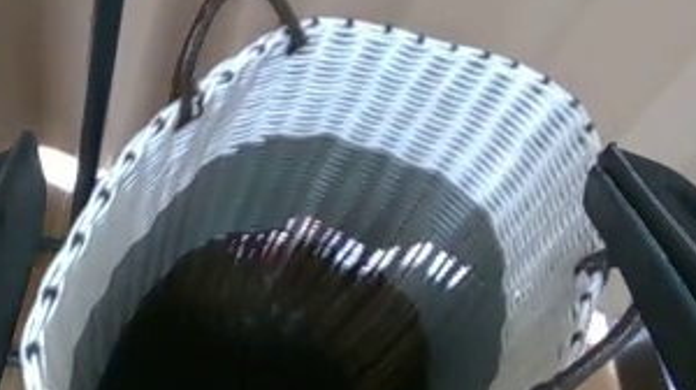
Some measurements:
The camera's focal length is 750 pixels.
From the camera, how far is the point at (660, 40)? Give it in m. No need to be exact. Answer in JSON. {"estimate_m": 0.79}
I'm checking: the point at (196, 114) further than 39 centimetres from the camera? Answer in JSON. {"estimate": true}
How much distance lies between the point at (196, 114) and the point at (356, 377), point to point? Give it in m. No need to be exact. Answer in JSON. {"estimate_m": 0.49}
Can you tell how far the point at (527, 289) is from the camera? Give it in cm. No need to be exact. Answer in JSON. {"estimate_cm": 72}
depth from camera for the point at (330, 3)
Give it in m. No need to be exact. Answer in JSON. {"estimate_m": 0.72}
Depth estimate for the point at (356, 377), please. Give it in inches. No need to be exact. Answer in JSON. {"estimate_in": 36}
